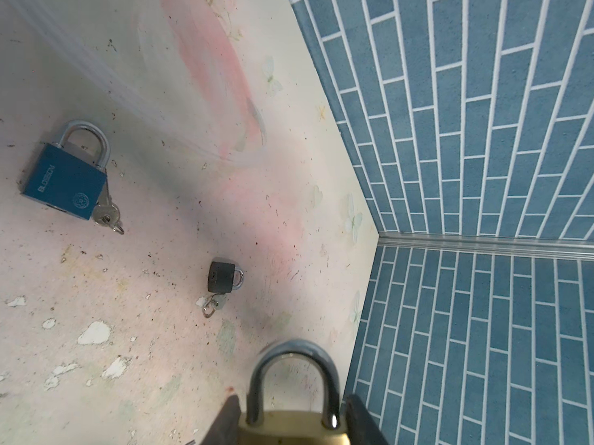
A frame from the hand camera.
What's the distance to the blue padlock seen at (64, 182) from the camera position? Answer in a sentence. -> The camera sees the blue padlock seen at (64, 182) at a depth of 18 cm.
Assess if the table seen at (165, 363) is at a larger distance from the camera than the brass padlock seen at (293, 440). True or false? -> True.
How far away from the viewer does point (39, 75) sit? Answer in a sentence. -> Looking through the camera, point (39, 75) is about 18 cm away.
Point (252, 253) is how far from the camera? Answer in a sentence. -> In this image, the depth of point (252, 253) is roughly 36 cm.
What is the depth value of point (155, 3)? Answer in a sentence. -> The distance from the camera to point (155, 3) comes out to 25 cm.
